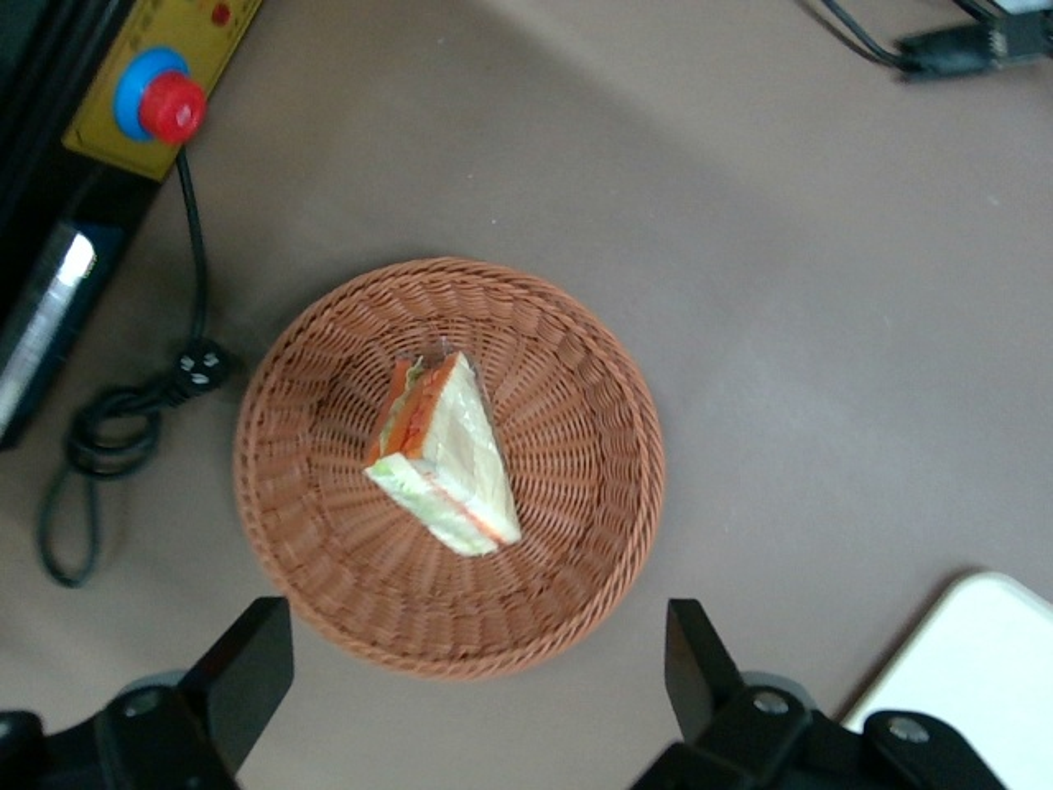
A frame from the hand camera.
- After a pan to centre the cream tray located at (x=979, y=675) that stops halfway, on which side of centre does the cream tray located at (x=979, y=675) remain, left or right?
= right
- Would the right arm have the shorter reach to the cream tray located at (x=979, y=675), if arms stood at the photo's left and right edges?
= yes
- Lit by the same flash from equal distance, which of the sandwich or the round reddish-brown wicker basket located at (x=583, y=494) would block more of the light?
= the round reddish-brown wicker basket
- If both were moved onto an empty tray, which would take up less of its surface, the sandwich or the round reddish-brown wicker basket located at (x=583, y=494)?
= the sandwich
